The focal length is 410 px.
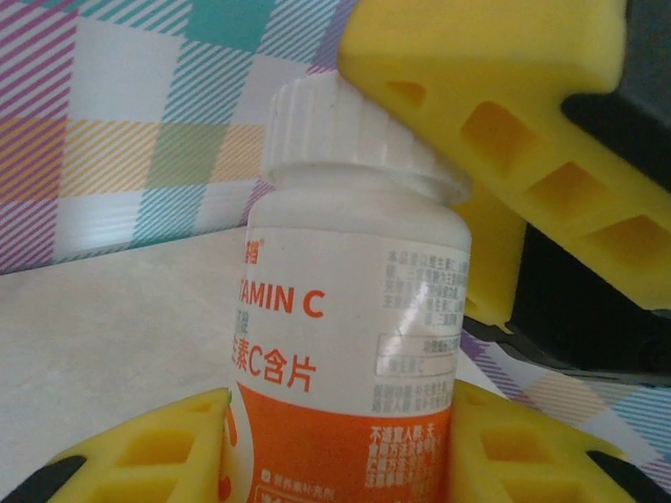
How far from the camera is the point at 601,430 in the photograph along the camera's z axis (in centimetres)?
63.0

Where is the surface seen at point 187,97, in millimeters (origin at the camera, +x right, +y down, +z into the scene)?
(-146, -159, 419)

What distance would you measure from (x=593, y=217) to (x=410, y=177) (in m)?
0.029

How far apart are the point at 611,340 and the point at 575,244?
0.051 meters

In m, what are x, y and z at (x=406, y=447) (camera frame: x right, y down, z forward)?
(0.013, 0.033, 0.070)

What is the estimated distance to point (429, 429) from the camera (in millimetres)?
73

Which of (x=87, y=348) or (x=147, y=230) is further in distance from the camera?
(x=147, y=230)

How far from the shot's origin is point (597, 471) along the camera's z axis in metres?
0.062

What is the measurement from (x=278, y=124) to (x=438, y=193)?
0.110 feet

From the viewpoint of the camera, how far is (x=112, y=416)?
1.173 feet

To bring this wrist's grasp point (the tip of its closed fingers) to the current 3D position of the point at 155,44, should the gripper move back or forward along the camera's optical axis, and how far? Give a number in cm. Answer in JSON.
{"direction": "forward", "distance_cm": 26.5}

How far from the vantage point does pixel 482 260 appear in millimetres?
102

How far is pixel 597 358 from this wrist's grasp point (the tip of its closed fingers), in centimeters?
6.4

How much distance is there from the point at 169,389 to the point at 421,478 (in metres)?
0.381

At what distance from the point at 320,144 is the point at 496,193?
0.030 meters

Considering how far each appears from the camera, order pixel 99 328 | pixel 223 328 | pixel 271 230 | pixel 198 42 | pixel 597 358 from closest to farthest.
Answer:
pixel 271 230, pixel 597 358, pixel 198 42, pixel 99 328, pixel 223 328

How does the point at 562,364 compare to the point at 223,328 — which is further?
the point at 223,328

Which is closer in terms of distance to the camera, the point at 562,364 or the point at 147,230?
the point at 562,364

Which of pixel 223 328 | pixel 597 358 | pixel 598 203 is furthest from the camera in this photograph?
pixel 223 328

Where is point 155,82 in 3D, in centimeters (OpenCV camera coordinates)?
(-16.3, -16.0, 38.3)

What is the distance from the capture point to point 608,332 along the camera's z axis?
97 millimetres

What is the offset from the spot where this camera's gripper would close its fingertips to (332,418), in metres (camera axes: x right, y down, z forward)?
(0.000, -0.008, -0.025)

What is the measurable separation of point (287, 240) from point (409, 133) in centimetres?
2.8

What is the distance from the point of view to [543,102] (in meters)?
0.045

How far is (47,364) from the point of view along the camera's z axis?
362 millimetres

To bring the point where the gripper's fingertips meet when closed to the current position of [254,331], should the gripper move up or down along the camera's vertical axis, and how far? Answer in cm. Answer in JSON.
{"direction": "up", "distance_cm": 2.1}

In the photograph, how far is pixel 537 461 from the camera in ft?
0.222
